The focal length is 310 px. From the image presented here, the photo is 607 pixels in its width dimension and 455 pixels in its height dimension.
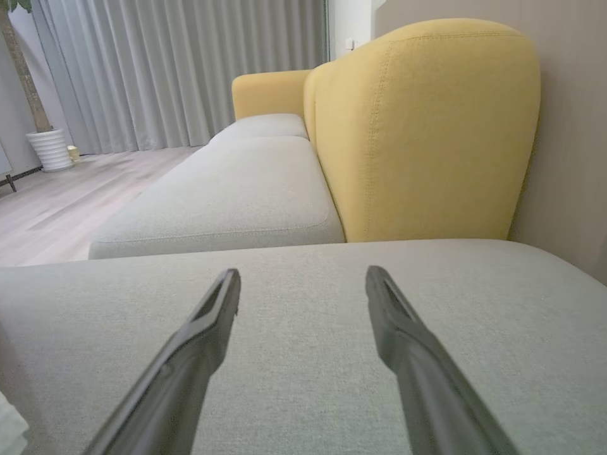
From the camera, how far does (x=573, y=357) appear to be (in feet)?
0.85

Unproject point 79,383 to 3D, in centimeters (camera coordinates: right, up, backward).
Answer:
(-19.3, -13.4, -24.9)

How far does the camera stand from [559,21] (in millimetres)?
500

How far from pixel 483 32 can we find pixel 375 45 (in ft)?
0.55

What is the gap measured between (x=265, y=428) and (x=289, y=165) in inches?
34.77

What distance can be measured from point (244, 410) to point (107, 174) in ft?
10.02

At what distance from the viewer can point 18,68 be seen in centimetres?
271.4

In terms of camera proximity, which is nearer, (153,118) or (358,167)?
(358,167)

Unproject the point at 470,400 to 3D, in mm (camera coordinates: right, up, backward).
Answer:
(33, -34, -58)

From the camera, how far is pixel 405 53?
49.8 cm

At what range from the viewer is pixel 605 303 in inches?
12.92

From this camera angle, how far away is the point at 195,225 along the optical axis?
65.6 cm

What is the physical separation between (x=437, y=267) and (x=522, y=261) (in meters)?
0.13

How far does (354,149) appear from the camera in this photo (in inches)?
23.40

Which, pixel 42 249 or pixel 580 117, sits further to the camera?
pixel 42 249

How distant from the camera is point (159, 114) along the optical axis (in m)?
3.63

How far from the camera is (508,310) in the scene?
1.044ft

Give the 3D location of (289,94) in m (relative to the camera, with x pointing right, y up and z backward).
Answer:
(-0.117, 1.123, -2.722)

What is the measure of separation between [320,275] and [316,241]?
0.27 metres

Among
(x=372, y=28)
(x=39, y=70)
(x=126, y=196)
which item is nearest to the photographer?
(x=372, y=28)

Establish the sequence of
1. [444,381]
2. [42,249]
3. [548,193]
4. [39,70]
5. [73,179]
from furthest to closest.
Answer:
[39,70] > [73,179] > [42,249] > [548,193] > [444,381]

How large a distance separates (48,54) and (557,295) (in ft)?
15.35

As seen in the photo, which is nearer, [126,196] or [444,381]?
[444,381]
